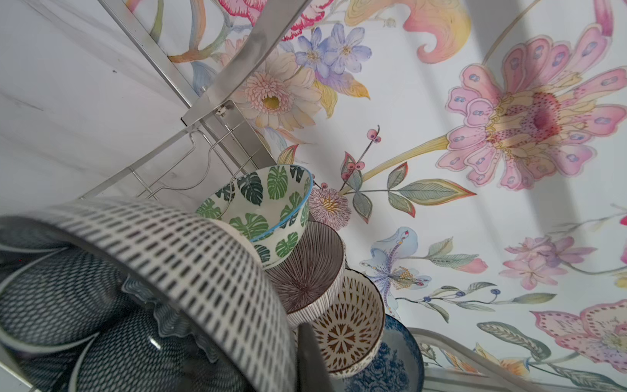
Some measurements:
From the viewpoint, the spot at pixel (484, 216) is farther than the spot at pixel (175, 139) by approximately 7.8 cm.
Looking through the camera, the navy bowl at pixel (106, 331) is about 10.9 cm away.
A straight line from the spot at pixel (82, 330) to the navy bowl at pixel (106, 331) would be 1.0 cm long.
